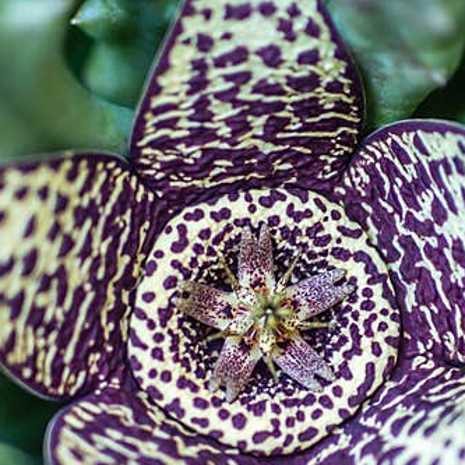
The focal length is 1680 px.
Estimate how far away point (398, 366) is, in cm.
16.0
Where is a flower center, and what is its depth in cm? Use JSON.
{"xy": [263, 320], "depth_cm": 16.2}
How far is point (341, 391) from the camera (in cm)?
15.9
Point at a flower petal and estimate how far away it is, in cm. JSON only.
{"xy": [247, 73], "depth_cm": 14.9}
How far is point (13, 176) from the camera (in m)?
0.138
